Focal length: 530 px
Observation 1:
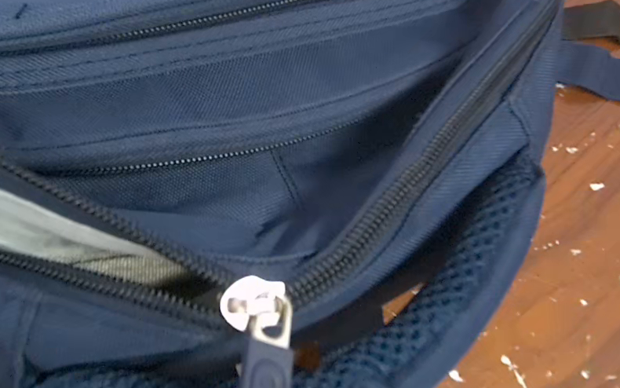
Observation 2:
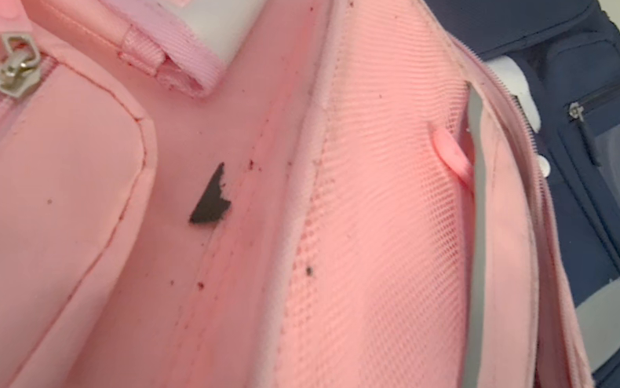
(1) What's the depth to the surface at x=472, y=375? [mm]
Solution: 160 millimeters
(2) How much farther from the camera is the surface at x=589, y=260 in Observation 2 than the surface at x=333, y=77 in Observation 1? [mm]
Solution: 191 millimeters
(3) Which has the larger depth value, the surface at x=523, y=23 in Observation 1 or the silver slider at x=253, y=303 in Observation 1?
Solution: The surface at x=523, y=23 in Observation 1
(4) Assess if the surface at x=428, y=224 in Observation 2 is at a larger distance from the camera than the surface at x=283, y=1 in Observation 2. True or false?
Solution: False
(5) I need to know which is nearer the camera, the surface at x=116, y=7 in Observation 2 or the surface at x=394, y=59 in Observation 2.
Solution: The surface at x=116, y=7 in Observation 2
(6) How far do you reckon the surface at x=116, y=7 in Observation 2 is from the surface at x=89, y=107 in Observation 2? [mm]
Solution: 36 millimeters
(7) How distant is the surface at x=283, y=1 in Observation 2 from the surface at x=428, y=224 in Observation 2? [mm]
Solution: 94 millimeters
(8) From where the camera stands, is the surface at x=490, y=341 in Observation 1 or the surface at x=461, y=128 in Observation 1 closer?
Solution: The surface at x=461, y=128 in Observation 1
